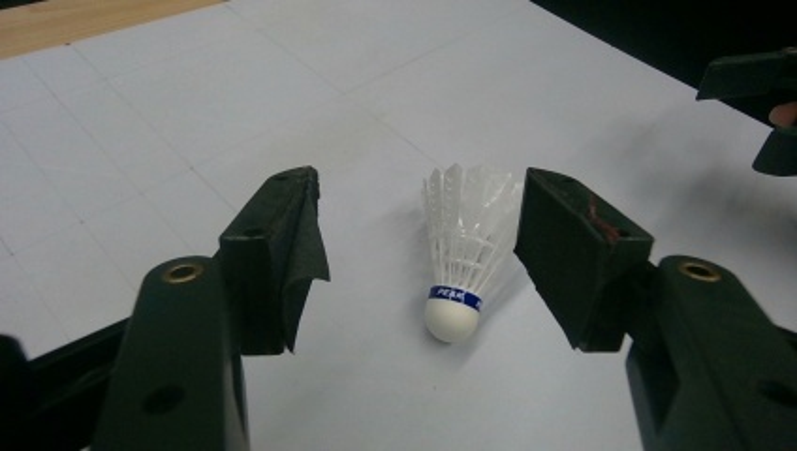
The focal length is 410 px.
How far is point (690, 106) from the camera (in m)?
0.37
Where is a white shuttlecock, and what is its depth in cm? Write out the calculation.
Location: (474, 196)
Endpoints: (472, 170), (472, 331)
Size in pixels = 331 - 170 = 161 px
True size ≈ 7.5 cm
Depth = focal length × true size / size in pixels = 410 × 7.5 / 161 = 19.1 cm
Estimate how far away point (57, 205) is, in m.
0.21
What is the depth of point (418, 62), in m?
0.34
